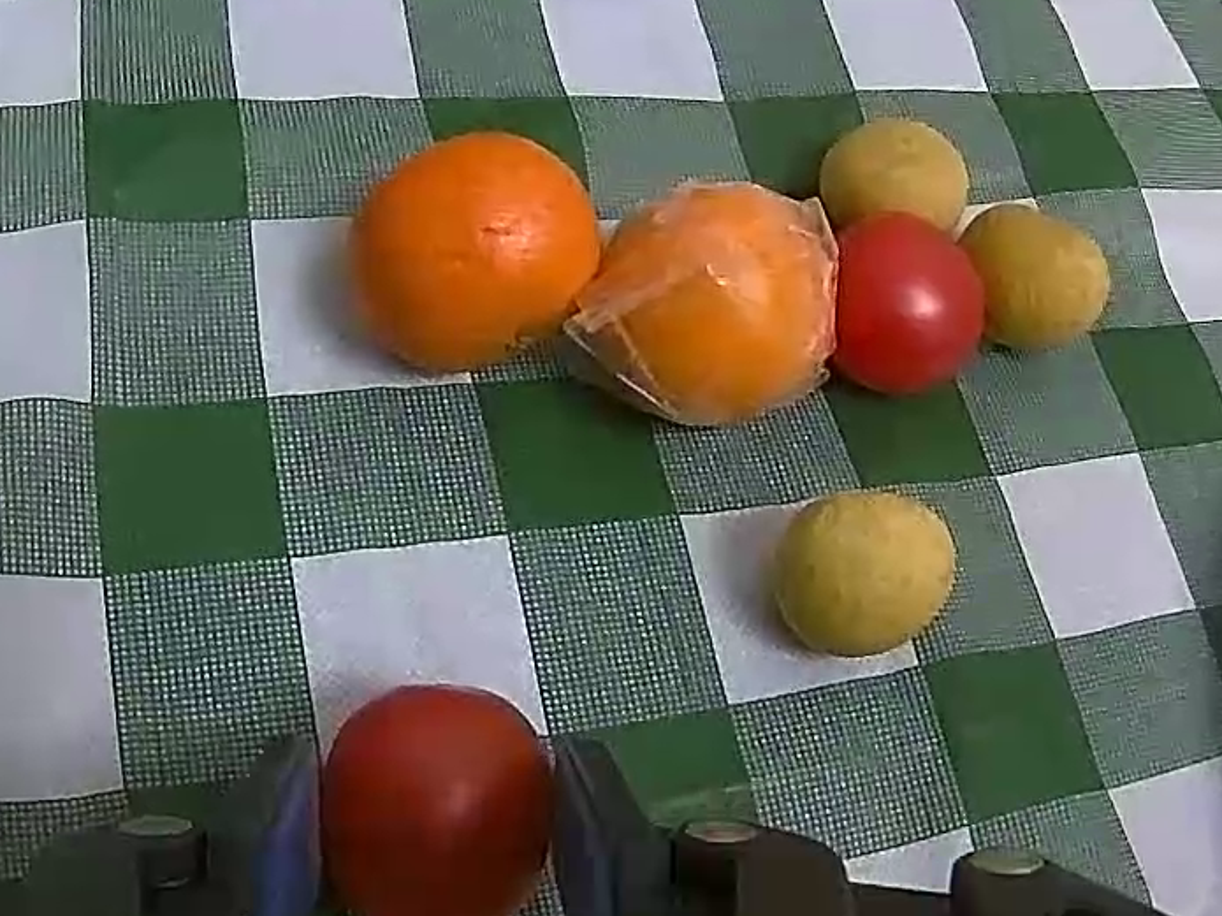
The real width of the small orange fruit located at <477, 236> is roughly 4cm.
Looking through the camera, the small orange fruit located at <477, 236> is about 19cm away.
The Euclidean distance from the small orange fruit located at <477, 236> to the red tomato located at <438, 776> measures 8cm.
